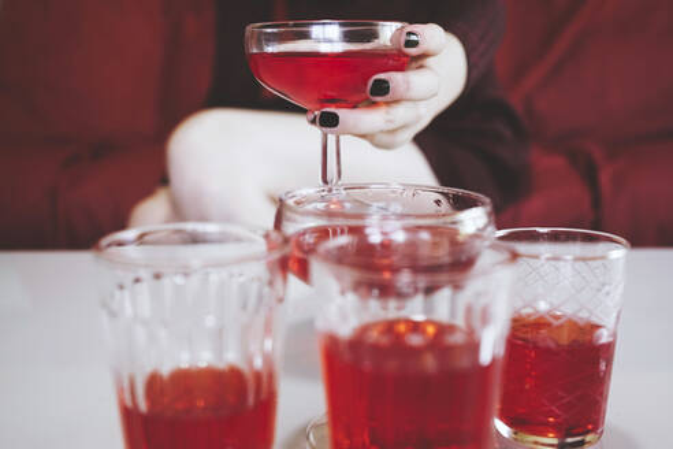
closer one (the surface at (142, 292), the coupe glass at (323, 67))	the surface at (142, 292)
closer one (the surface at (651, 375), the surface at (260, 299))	the surface at (260, 299)
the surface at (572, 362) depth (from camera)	516 millimeters
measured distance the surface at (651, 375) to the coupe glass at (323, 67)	251 millimeters
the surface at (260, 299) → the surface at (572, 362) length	154 millimeters
